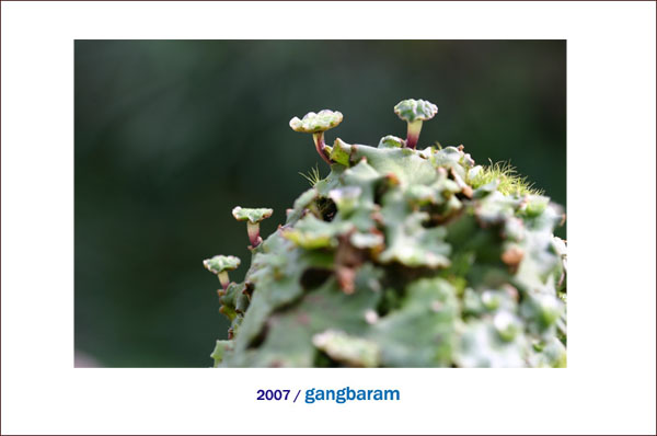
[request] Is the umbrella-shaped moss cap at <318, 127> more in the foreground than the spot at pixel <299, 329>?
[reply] no
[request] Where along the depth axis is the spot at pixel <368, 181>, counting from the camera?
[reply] approx. 12.6 cm
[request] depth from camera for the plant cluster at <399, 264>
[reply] approx. 12.1 cm
